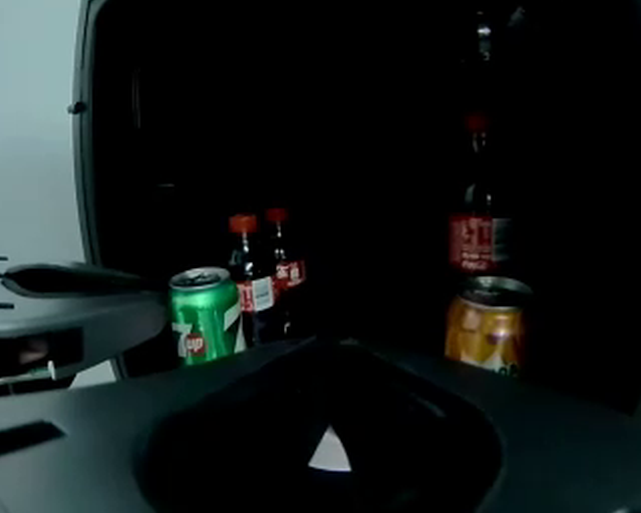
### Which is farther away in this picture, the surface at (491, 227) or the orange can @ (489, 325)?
surface at (491, 227)

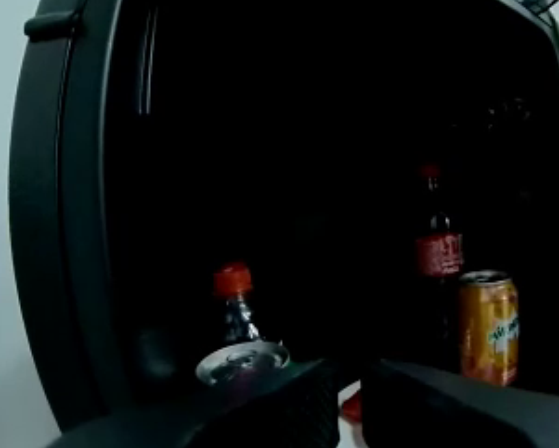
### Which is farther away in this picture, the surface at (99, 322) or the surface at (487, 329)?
surface at (487, 329)

